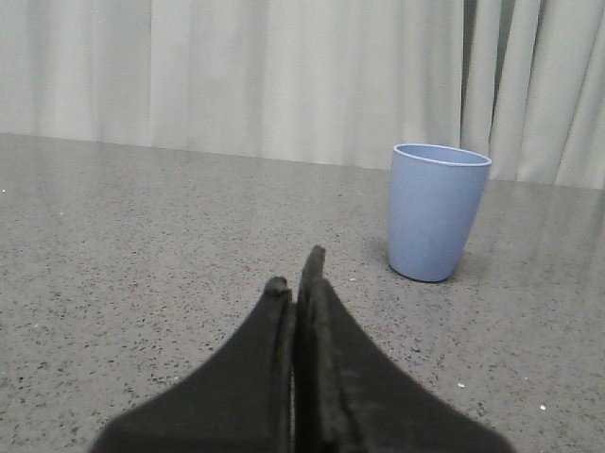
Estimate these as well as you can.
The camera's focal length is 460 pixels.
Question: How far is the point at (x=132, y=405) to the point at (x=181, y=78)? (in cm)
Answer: 60.1 centimetres

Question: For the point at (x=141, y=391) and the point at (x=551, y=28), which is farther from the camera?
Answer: the point at (x=551, y=28)

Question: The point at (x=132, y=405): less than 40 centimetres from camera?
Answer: yes

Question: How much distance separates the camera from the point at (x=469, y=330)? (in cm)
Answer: 32.5 centimetres

